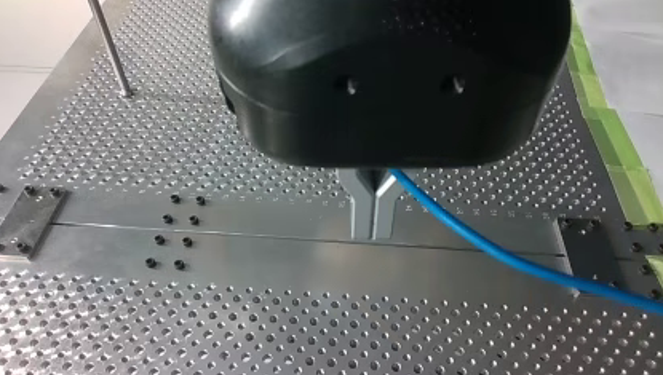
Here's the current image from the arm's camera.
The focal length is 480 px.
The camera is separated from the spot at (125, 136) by 651 mm.
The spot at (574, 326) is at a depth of 473 mm.
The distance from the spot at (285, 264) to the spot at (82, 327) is 204 mm.
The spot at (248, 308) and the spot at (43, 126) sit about 407 mm from each other.
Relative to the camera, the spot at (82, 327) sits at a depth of 469 mm.
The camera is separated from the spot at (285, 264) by 519 mm.
